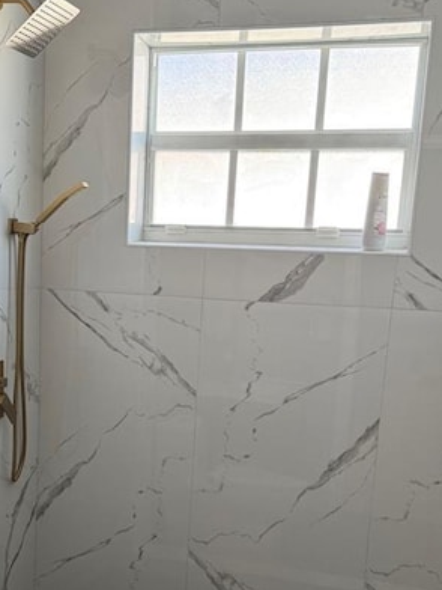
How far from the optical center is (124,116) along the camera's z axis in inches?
116

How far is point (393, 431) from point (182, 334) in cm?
74

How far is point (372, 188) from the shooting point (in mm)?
2814

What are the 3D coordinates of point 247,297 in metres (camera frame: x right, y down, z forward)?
(0.08, 0.01, 2.86)

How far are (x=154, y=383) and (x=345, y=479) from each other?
0.71 m

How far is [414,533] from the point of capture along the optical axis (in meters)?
2.74

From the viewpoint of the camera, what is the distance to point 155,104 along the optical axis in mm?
3085

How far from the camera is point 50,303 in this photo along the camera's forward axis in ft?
9.90

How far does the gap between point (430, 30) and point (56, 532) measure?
79.1 inches

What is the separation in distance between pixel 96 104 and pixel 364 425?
1354mm

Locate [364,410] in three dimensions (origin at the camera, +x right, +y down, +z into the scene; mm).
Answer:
(451, 365, 2778)

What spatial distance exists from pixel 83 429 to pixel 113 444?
12 centimetres

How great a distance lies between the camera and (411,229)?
2.76m

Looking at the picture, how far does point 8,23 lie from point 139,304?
3.10 feet

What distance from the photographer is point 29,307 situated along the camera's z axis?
2.94 metres

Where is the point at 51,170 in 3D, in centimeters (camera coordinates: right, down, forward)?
(-57, -41, 301)

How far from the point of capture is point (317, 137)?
297cm

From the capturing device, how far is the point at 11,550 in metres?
2.85
